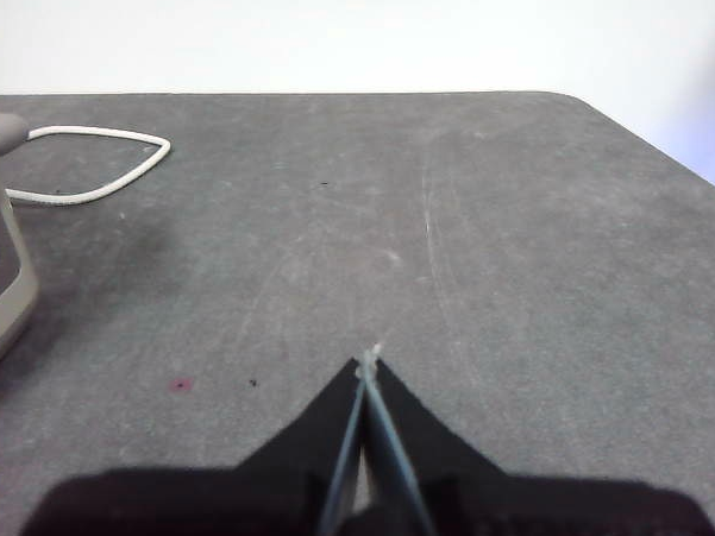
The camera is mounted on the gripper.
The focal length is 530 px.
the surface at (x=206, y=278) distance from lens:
0.36 m
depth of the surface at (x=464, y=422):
0.27 m
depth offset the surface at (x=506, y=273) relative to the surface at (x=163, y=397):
0.10 m
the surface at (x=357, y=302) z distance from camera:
0.34 m
